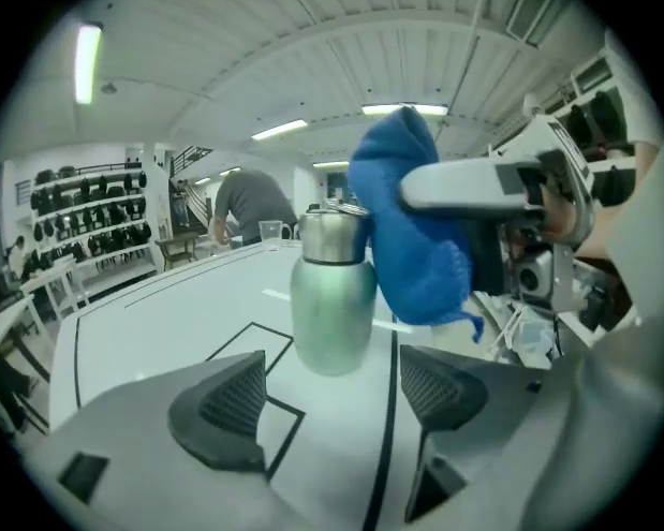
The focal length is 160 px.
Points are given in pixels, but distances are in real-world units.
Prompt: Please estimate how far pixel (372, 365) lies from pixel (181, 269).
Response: 48.2cm.

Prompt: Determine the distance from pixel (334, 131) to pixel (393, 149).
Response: 402.7cm.

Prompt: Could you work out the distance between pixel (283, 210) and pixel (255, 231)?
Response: 26.6cm.

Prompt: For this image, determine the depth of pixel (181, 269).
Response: 33.4cm.

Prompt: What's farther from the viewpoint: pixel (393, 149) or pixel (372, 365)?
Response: Pixel (372, 365).

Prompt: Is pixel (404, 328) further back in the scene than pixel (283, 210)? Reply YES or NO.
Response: NO.

